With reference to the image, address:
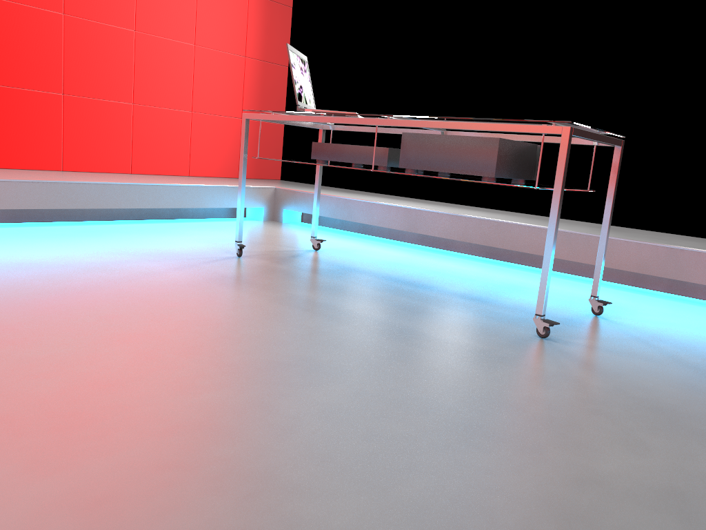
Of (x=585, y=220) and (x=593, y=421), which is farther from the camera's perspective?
(x=585, y=220)

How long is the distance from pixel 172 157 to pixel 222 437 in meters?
3.94

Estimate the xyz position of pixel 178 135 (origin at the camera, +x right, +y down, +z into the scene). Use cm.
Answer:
(-135, -100, 471)

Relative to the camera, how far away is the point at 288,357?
5.20 ft

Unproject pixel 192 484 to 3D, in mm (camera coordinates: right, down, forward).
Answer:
(-251, 342, 956)

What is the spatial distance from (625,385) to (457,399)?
519 mm

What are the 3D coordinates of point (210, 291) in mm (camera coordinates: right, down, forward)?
(-514, 96, 2207)

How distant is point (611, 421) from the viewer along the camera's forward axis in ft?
4.46

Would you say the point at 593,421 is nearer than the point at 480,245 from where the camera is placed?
Yes

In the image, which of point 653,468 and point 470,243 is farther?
point 470,243

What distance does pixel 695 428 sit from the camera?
1359 millimetres

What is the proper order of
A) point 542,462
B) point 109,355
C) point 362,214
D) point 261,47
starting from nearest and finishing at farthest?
point 542,462 < point 109,355 < point 362,214 < point 261,47

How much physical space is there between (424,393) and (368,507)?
51 cm

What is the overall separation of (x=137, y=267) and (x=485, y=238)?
1.88 m

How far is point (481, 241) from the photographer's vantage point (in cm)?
346

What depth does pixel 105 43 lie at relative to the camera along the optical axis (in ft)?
13.6

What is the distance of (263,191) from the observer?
14.5 feet

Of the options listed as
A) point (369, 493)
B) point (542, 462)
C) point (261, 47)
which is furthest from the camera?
point (261, 47)

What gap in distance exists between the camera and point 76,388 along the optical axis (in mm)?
1272

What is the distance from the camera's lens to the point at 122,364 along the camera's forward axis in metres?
1.43

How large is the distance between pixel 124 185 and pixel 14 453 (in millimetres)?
2815

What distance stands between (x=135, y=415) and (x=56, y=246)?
1892 mm

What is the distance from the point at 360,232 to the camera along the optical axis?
14.0ft
